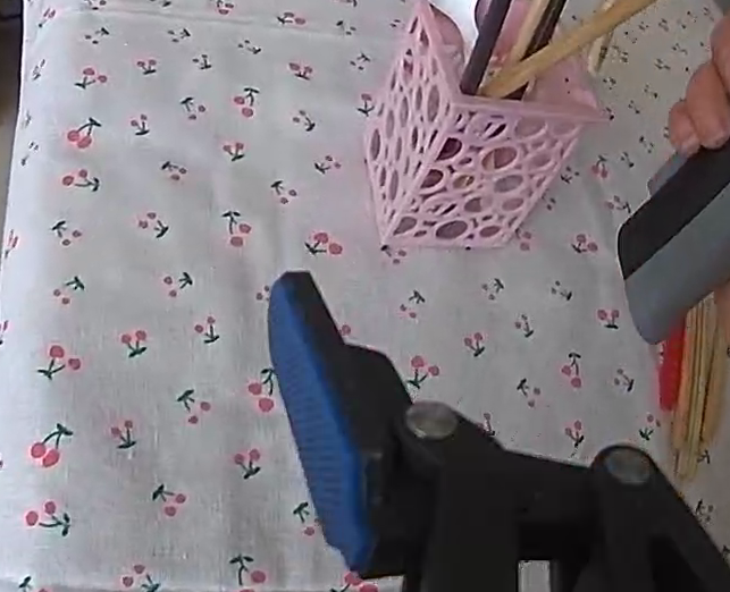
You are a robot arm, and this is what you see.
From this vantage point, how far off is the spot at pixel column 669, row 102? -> About 47.3 centimetres
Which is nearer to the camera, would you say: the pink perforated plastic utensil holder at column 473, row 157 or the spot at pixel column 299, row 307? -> The spot at pixel column 299, row 307
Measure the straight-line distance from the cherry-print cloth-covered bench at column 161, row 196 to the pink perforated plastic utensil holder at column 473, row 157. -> About 14.0 centimetres
